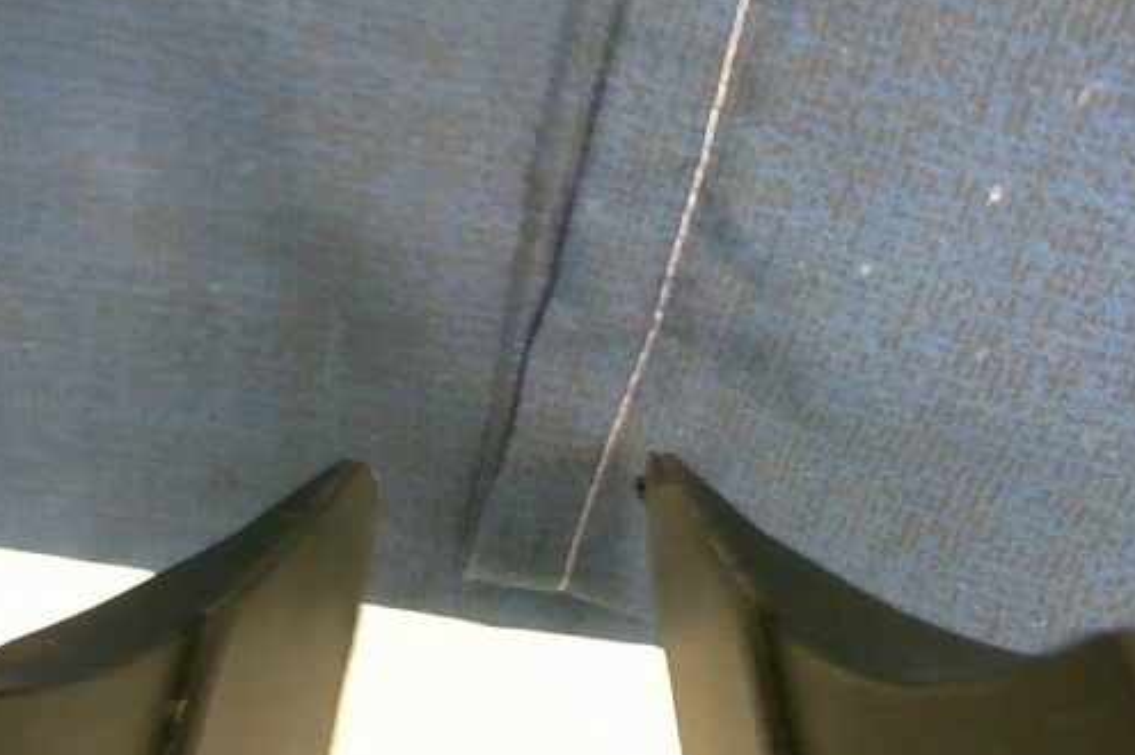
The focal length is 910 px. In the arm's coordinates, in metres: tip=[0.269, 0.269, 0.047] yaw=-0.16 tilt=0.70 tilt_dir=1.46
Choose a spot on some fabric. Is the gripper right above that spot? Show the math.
Fabric: pixel (257, 136)
Where the gripper would land: (515, 448)
Gap right in the picture ≈ -0.043 m
Gap up in the picture ≈ 0.056 m
Picture right, in the arm's axes = (cos(yaw), sin(yaw)) = (cos(-0.16), sin(-0.16)) = (0.987, -0.159)
Picture up, in the arm's axes = (-sin(yaw), cos(yaw)) = (0.159, 0.987)
Move = gap right · picture right + gap up · picture up = -0.043 · (0.987, -0.159) + 0.056 · (0.159, 0.987) = (-0.034, 0.062) m
New position = tip + move = (0.269, 0.269) + (-0.034, 0.062) = (0.235, 0.331) m
Distance to move = √((-0.034)² + 0.062²) = 0.071 m
Lined up (within 0.02 m)? 0.071 ≥ 0.02, so no
